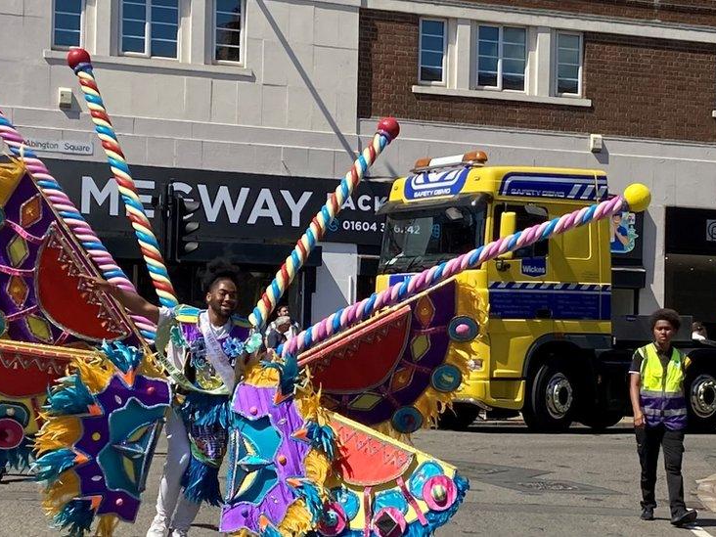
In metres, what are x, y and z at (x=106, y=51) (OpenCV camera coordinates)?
(-4.32, -3.73, 22.91)

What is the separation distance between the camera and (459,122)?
25038 mm

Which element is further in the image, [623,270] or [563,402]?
[623,270]

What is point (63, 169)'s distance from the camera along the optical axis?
22509 millimetres

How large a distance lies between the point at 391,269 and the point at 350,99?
7776 millimetres

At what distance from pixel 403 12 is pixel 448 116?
2.10 meters

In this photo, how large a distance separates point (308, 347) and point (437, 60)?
1820 cm

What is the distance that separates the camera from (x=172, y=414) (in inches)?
281

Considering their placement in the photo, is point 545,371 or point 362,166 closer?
point 362,166

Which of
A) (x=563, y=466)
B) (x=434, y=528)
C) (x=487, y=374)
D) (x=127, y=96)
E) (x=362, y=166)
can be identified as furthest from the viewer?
(x=127, y=96)

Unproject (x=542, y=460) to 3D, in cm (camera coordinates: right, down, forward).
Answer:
(195, 203, 1418)

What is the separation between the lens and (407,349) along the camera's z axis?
26.0 ft

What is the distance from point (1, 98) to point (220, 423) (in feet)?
54.0

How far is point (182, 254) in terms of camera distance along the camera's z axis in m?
16.5

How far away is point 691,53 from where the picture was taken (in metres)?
26.4

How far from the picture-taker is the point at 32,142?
22.3 m

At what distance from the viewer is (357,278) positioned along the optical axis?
24470mm

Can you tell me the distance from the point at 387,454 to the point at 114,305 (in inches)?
76.6

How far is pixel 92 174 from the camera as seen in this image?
2275 centimetres

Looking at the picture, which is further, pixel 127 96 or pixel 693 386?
pixel 127 96

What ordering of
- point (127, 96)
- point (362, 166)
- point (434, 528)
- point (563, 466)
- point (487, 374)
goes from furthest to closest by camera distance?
point (127, 96)
point (487, 374)
point (563, 466)
point (362, 166)
point (434, 528)

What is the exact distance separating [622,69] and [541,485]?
15427mm

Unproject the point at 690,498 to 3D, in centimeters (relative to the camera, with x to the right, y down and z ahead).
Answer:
(297, 206, 1201)
